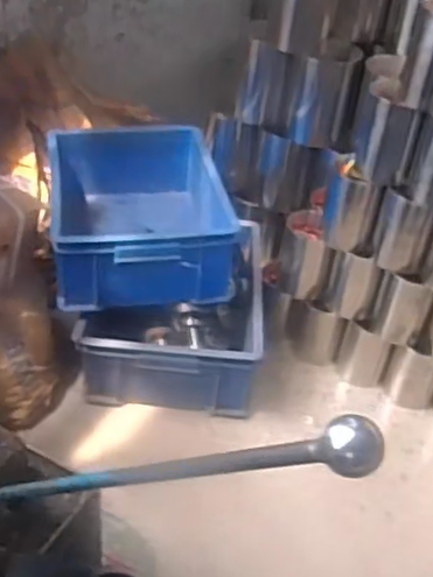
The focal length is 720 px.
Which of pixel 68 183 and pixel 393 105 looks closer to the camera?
pixel 393 105

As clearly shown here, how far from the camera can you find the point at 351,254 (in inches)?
44.72

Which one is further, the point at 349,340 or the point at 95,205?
the point at 95,205

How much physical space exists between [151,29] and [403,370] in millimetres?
1119

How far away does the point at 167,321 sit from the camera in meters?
1.168

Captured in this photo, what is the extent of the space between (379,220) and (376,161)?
0.090 metres

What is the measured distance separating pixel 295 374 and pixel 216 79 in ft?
4.048

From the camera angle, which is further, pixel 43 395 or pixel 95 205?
pixel 95 205

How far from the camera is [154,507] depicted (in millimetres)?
976

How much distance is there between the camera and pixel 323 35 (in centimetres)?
119.4

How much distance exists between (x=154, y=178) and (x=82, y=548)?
780mm

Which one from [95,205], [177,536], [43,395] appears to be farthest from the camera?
[95,205]

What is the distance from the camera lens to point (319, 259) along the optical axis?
1175 millimetres

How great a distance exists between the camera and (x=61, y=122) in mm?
1378

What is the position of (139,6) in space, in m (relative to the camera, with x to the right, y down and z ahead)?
(-0.189, -0.690, 1.750)

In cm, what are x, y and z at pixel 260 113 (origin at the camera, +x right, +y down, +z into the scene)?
(8.0, -31.8, 131.1)

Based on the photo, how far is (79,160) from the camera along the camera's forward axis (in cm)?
131.1

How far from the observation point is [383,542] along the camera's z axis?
40.04 inches

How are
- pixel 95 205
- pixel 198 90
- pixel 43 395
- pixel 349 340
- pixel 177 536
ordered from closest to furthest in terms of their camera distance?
pixel 177 536, pixel 43 395, pixel 349 340, pixel 95 205, pixel 198 90

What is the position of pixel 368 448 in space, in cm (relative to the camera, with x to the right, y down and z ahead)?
(6.9, 7.3, 33.1)

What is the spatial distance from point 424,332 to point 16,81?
0.901m

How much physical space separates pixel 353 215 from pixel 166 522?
0.526m

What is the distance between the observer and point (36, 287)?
1.081 meters
